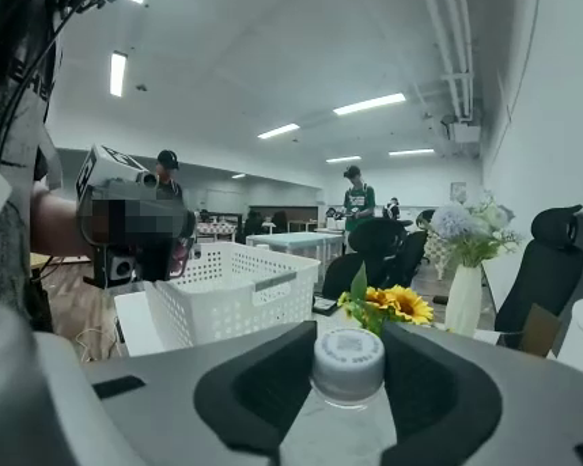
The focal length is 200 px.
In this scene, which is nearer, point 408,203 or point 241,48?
point 241,48

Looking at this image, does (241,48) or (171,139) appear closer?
(241,48)

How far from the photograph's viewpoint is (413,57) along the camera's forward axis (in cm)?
212.4

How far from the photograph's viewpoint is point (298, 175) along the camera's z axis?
6607 mm

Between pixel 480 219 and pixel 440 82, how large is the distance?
404.1cm

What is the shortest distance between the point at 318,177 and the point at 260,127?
97.55 inches

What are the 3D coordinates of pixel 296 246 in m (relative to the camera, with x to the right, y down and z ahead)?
(0.061, 0.162, 2.462)

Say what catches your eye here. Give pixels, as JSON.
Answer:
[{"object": "white screw cap", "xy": [349, 366]}]

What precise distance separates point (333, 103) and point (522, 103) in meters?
3.91

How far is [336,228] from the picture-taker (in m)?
4.13

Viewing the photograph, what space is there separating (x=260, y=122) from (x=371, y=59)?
3.58 metres

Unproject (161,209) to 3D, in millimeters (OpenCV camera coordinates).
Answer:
(-115, -19, 176)

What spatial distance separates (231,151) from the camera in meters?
5.40

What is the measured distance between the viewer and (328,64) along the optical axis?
9.367 ft

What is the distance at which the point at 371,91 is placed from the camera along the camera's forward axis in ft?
10.97

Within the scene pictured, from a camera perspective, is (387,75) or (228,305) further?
(387,75)

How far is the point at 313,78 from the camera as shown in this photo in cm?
330.5

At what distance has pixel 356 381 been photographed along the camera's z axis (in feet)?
0.26
